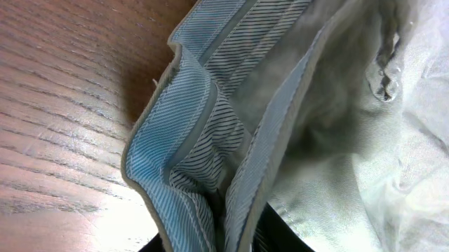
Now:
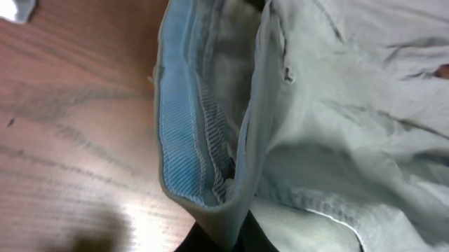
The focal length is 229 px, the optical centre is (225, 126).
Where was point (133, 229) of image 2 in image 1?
out of view
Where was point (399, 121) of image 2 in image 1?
out of view
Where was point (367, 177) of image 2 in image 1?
out of view
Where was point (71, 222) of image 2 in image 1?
out of view
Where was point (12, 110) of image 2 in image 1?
out of view
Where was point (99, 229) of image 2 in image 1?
out of view
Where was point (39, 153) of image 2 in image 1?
out of view
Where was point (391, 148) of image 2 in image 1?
out of view
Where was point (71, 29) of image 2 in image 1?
out of view
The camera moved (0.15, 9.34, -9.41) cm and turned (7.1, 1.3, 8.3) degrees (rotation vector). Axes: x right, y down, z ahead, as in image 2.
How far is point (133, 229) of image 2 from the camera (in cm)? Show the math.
Match in image 1: out of view, so can't triangulate
Depth ≈ 21.0 cm
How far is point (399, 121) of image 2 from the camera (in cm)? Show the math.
Match in image 1: out of view, so can't triangulate
Depth ≈ 30.5 cm
